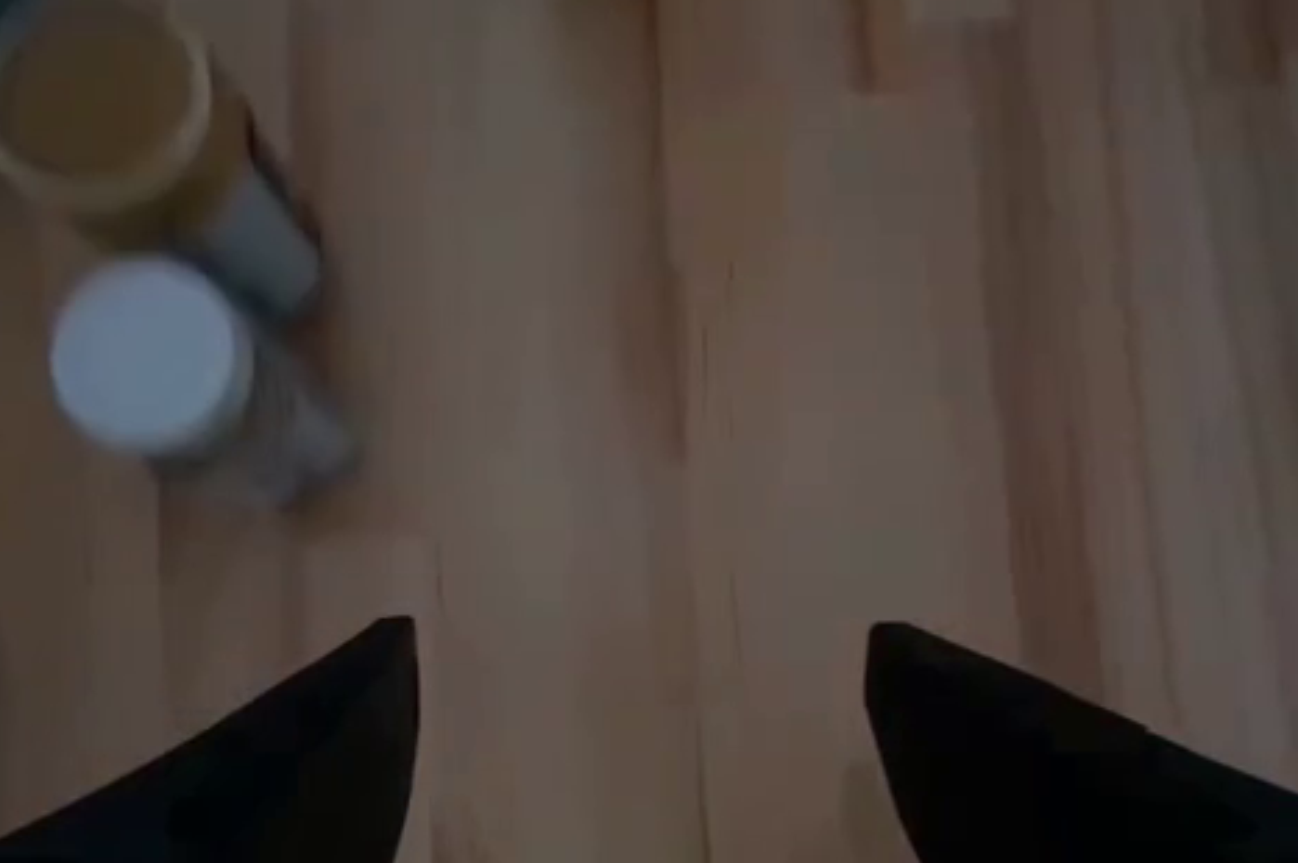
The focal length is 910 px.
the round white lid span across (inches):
1.8
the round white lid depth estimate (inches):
8.4
